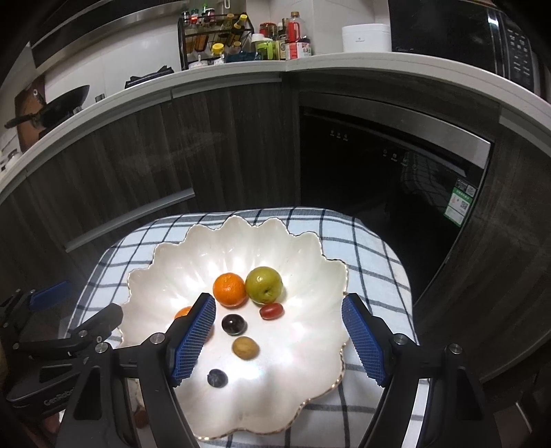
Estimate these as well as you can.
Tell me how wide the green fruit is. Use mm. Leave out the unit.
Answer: 45
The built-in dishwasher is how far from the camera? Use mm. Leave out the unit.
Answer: 386
